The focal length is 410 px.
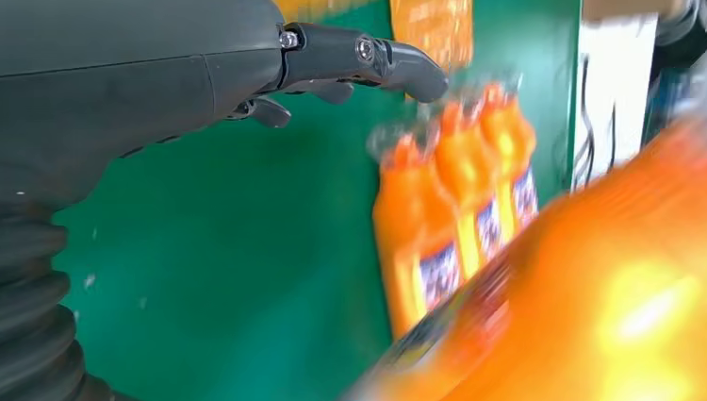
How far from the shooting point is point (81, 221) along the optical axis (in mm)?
209

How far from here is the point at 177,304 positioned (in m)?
0.255

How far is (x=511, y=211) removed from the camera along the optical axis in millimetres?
416

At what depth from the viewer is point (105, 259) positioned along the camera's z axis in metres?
0.220

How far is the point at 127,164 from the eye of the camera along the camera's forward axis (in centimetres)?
22.1

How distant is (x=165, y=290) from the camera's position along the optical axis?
248 mm
